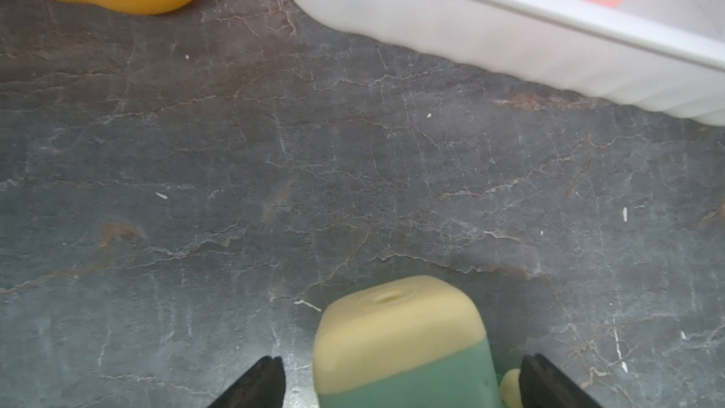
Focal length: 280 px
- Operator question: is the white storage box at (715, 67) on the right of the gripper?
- yes
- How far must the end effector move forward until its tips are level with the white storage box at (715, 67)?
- about 2.9 inches
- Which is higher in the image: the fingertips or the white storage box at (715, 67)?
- the white storage box at (715, 67)
